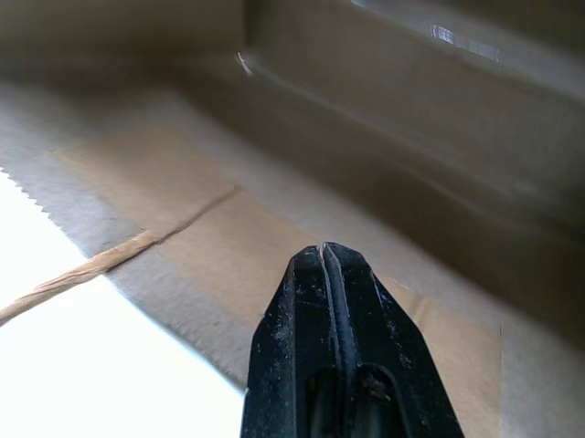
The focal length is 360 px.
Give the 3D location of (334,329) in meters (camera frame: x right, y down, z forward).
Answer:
(0.008, 0.020, 0.065)

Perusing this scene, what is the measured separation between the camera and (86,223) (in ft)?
0.394

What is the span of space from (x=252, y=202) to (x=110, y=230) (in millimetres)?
59

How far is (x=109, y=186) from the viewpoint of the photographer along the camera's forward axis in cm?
13.4

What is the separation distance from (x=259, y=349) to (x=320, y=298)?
0.049 feet

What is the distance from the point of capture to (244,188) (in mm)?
165

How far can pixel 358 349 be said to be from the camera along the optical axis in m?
0.060

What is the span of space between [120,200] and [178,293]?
4.5 centimetres

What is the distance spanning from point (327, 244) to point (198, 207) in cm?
6.8

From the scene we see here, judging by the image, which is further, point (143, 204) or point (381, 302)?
point (143, 204)

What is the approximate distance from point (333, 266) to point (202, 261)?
55 mm

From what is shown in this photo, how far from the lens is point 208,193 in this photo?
15.2cm

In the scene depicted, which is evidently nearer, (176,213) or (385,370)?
(385,370)

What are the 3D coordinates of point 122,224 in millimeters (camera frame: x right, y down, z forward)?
(-57, 2, 122)

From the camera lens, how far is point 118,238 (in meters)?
0.118

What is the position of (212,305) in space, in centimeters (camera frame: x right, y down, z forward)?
(-2.3, 2.7, 11.2)

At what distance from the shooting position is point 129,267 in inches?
4.43

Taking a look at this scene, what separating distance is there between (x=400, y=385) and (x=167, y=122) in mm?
166

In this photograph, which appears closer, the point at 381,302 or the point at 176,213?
the point at 381,302

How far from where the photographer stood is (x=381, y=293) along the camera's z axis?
7.4 centimetres

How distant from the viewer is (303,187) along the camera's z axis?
0.179 metres
